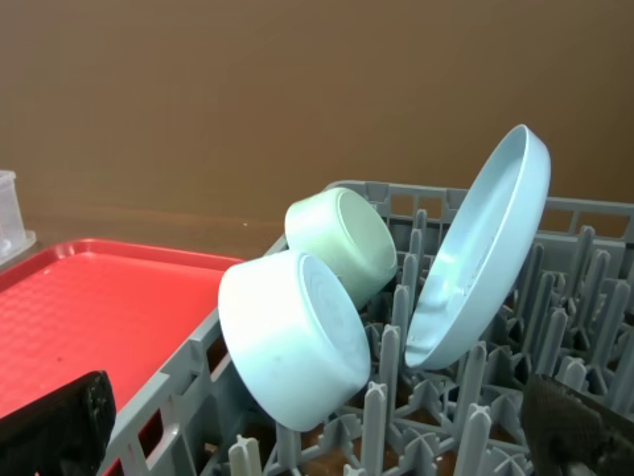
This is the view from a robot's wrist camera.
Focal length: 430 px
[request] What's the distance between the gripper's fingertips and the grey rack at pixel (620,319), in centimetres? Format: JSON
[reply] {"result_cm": 32.9}
